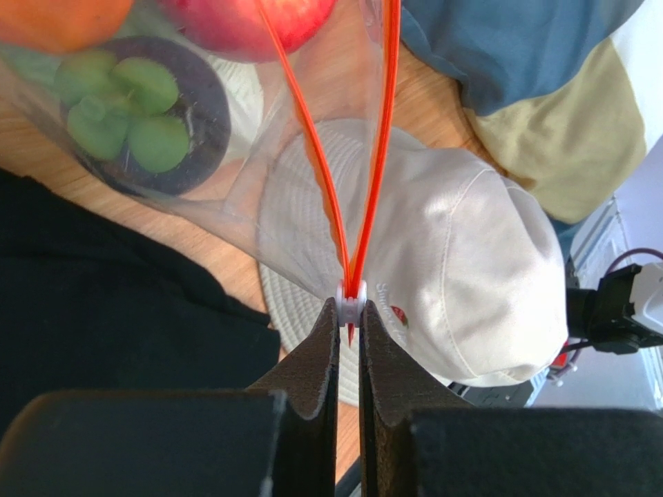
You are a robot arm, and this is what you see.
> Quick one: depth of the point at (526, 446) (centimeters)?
About 3.1 cm from the camera.
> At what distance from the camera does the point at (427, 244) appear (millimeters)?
The camera is 261 mm from the point at (427, 244).
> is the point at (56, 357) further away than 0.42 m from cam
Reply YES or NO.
NO.
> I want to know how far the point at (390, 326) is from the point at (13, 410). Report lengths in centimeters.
It comes to 22.0 cm.
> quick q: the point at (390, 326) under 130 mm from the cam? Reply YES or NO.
NO.
